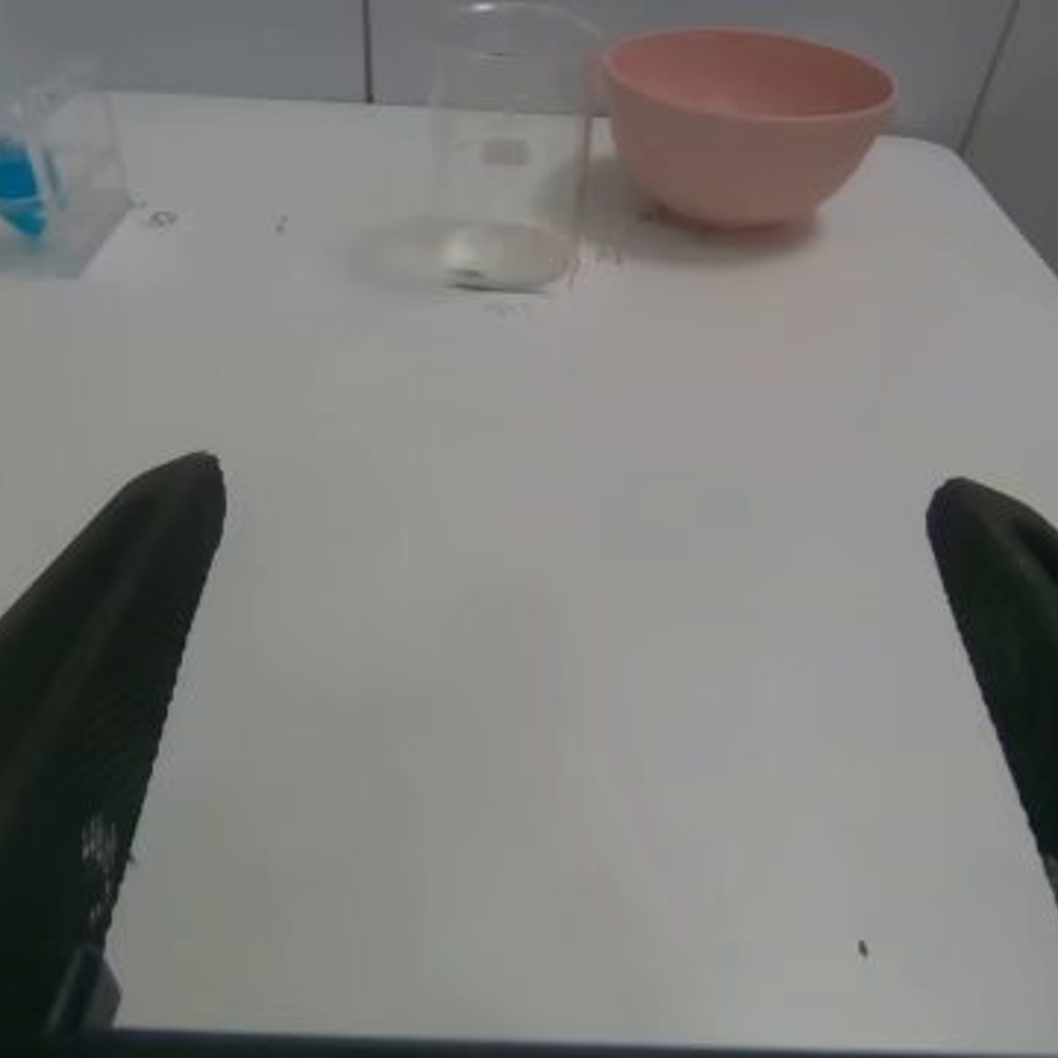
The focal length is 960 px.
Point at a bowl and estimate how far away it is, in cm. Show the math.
Location: (768, 157)
Edge pixels: (612, 129), (880, 129)
Span in pixels = 880 - 612 = 268 px
Physical span ≈ 12.6 cm
Depth = focal length * physical span / span in pixels = 960 * 12.6 / 268 = 45.1 cm
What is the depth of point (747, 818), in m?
0.246
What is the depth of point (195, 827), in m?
0.238
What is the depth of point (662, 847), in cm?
23.9
